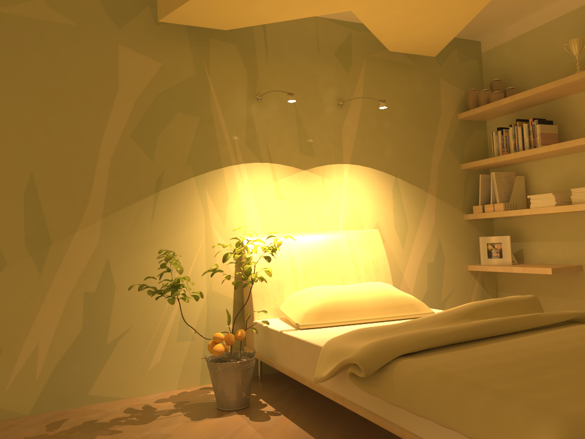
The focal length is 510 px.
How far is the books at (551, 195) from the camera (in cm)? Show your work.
Edge pixels: (527, 197), (570, 196)
Actual size ≈ 29.6 cm
Size in pixels = √((570 - 527)² + (197 - 196)²) = 43 px
Distance from the camera = focal length × actual size / size in pixels = 510 × 29.6 / 43 = 351.1 cm
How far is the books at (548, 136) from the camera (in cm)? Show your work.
Edge pixels: (546, 124), (546, 145)
Actual size ≈ 14.5 cm
Size in pixels = 145 - 124 = 21 px
Distance from the camera = focal length × actual size / size in pixels = 510 × 14.5 / 21 = 352.1 cm
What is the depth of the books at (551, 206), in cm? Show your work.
Edge pixels: (530, 208), (572, 204)
Actual size ≈ 28.9 cm
Size in pixels = √((572 - 530)² + (208 - 204)²) = 42 px
Distance from the camera = focal length × actual size / size in pixels = 510 × 28.9 / 42 = 350.9 cm
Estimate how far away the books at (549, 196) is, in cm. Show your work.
Edge pixels: (527, 196), (570, 197)
Actual size ≈ 29.3 cm
Size in pixels = √((570 - 527)² + (197 - 196)²) = 43 px
Distance from the camera = focal length × actual size / size in pixels = 510 × 29.3 / 43 = 347.5 cm
